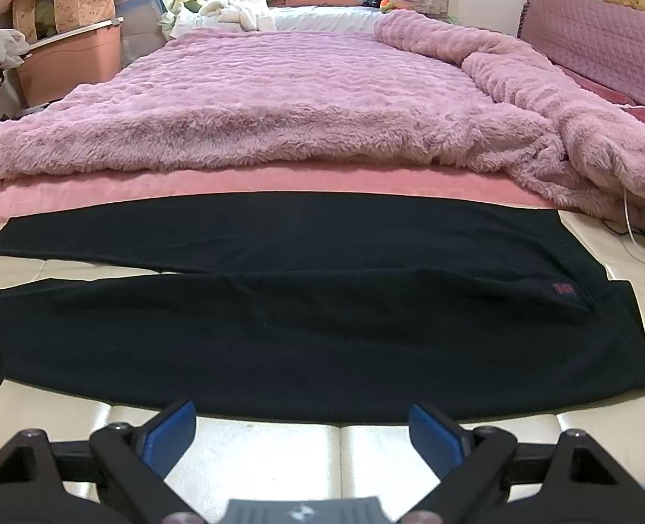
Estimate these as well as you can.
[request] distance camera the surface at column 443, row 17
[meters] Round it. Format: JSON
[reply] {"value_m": 1.94}
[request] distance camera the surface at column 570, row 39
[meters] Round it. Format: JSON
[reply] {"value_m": 1.52}
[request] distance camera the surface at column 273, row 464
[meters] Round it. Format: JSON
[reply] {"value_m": 0.17}
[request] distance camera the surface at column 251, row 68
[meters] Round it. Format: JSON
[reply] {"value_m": 1.06}
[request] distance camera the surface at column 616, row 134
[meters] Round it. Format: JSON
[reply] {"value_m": 0.32}
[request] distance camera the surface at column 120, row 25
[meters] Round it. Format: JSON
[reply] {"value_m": 1.68}
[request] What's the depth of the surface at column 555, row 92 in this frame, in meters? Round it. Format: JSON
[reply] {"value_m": 0.41}
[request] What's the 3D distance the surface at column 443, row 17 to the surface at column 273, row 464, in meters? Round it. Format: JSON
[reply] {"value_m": 2.42}
